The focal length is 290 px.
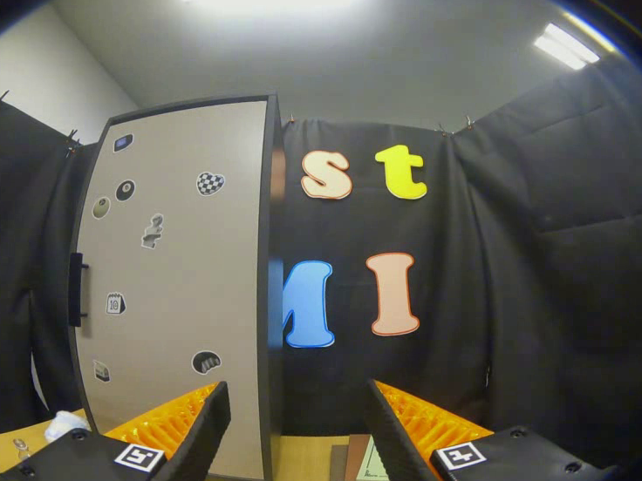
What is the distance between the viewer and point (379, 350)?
81.1cm

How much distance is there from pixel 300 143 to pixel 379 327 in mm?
832

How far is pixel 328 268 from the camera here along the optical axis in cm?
90.0

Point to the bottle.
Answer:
(21, 448)

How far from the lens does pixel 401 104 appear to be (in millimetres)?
1186

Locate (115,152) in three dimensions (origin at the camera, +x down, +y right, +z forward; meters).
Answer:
(-0.212, -0.391, 0.409)

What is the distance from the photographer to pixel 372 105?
1174mm

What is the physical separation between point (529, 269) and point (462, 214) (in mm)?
335

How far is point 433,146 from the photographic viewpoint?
1.04 m

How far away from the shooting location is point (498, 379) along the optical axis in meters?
0.61

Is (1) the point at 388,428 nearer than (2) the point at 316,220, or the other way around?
(1) the point at 388,428

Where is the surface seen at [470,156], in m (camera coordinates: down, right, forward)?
(-0.372, 0.566, 0.900)

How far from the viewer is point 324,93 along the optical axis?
1.19 meters

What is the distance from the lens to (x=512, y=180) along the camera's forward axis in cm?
71.4

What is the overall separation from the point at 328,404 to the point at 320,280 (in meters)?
0.48

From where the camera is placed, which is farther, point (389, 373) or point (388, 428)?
point (389, 373)

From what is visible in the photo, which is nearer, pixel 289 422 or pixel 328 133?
pixel 289 422

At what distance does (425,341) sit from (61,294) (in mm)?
1177
